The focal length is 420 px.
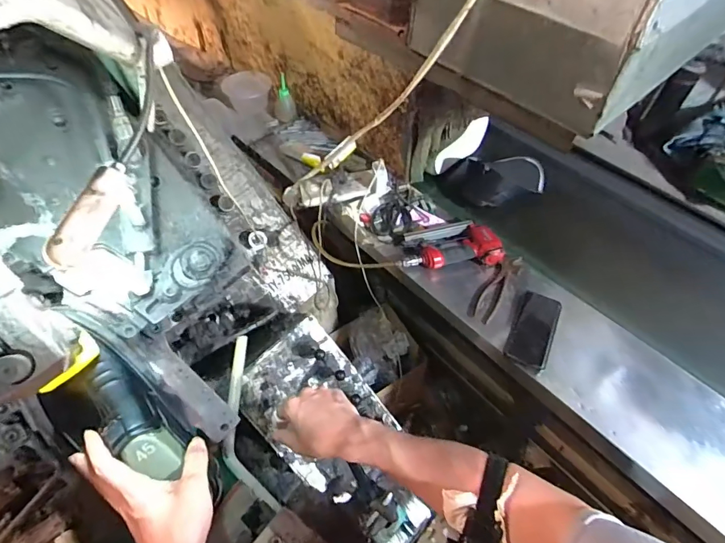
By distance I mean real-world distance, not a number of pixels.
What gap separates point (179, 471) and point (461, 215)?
741 mm

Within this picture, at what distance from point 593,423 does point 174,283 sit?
63.5 centimetres

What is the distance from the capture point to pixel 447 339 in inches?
46.90

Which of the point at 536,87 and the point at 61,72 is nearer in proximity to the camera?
the point at 61,72

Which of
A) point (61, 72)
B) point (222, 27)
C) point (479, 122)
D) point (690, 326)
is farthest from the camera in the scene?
point (222, 27)

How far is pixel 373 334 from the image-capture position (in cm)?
111.5

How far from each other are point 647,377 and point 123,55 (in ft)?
2.616

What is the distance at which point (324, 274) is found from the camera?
39.10 inches

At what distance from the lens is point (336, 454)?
18.56 inches

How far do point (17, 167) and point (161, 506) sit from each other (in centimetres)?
35.3

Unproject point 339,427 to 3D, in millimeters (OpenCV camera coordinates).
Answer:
(-27, 178, 483)

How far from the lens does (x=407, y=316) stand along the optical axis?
1.263 m

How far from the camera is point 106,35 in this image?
311 millimetres

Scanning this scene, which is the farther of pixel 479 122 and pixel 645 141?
pixel 479 122

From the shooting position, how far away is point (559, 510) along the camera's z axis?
0.380 meters

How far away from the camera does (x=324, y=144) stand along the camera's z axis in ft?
3.426

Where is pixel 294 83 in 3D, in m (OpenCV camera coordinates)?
(-0.168, -0.467, 1.052)

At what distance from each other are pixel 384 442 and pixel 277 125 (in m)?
0.871

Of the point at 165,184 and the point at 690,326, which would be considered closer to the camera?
the point at 165,184

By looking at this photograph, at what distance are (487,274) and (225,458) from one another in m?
0.554

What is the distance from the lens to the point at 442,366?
1254 mm

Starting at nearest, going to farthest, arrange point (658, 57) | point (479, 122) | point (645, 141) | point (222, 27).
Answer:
1. point (658, 57)
2. point (645, 141)
3. point (479, 122)
4. point (222, 27)

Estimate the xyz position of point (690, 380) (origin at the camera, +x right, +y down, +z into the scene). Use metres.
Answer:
(0.505, 0.168, 0.652)
